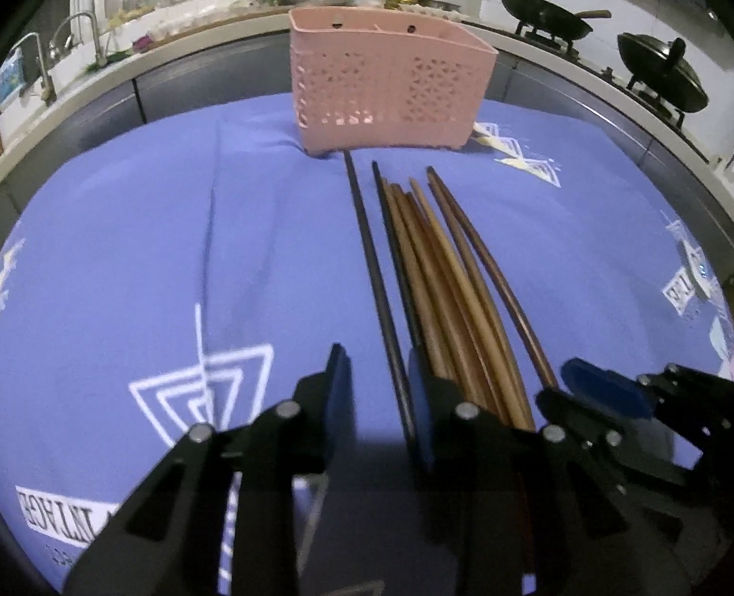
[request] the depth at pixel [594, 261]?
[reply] Roughly 0.183m.
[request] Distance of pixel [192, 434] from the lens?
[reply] That's 0.066m.
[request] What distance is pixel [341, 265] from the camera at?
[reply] Roughly 0.159m from the viewpoint.
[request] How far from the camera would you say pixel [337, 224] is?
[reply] Roughly 0.174m.
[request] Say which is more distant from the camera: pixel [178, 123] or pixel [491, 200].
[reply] That's pixel [178, 123].
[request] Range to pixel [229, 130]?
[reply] It's 0.237m away.
